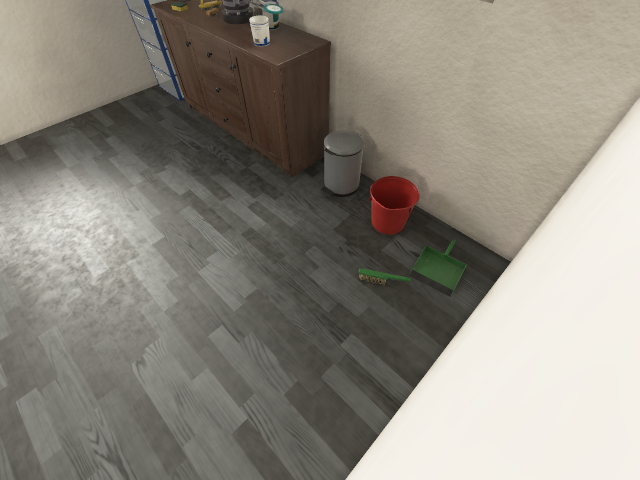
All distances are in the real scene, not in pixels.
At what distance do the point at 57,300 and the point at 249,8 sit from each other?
83.18 inches

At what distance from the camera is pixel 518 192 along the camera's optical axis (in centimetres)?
163.8

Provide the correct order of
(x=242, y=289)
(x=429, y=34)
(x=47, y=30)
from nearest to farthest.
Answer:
(x=429, y=34) → (x=242, y=289) → (x=47, y=30)

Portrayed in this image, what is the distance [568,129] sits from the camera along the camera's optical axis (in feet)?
4.379

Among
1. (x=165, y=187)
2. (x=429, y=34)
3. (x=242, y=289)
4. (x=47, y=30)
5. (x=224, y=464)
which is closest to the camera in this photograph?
(x=224, y=464)

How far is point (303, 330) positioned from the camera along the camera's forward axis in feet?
5.459

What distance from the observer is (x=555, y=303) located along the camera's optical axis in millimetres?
61

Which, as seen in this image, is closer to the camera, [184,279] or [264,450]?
[264,450]

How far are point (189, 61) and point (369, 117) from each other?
1467 mm

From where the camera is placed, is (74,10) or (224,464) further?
(74,10)

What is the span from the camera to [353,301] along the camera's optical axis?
1762 mm

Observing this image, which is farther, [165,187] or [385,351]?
[165,187]

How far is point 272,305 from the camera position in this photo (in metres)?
1.753

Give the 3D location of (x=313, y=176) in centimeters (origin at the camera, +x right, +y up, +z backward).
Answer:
(-4.7, 46.2, -239.4)

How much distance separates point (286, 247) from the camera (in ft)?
6.539

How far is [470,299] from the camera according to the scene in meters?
1.762

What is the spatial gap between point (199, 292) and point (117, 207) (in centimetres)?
96.0

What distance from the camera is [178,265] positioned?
1.919 meters

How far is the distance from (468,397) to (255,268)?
1.875 meters

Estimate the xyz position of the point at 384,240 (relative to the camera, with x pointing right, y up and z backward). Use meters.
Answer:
(0.395, -0.003, -2.019)

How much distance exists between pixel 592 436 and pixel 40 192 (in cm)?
305.7

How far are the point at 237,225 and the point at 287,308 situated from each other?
2.244 ft

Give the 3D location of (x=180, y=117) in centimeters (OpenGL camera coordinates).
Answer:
(-122.9, 107.9, -290.1)
